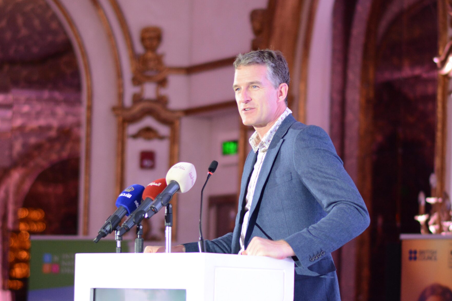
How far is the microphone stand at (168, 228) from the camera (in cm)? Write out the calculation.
Edge pixels: (168, 203), (168, 253)
Actual size across the line of sight ~ 14.8 cm
Apparent size = 253 - 203 = 50 px
Focal length ~ 1770 px
Distance = focal length * actual size / apparent size = 1770 * 14.8 / 50 = 523.9 cm
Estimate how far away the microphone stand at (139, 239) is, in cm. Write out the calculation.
Edge pixels: (140, 222), (140, 252)
Actual size across the line of sight ~ 9.0 cm
Apparent size = 252 - 222 = 30 px
Distance = focal length * actual size / apparent size = 1770 * 9.0 / 30 = 531.0 cm
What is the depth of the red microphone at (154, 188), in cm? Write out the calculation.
Edge pixels: (142, 200), (164, 178)
Actual size across the line of sight ~ 9.3 cm
Apparent size = sqrt((164 - 142)**2 + (200 - 178)**2) = 31 px
Distance = focal length * actual size / apparent size = 1770 * 9.3 / 31 = 531.0 cm
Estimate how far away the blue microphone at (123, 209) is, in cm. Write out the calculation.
Edge pixels: (140, 184), (97, 242)
Actual size across the line of sight ~ 21.8 cm
Apparent size = sqrt((140 - 97)**2 + (242 - 184)**2) = 72 px
Distance = focal length * actual size / apparent size = 1770 * 21.8 / 72 = 535.9 cm
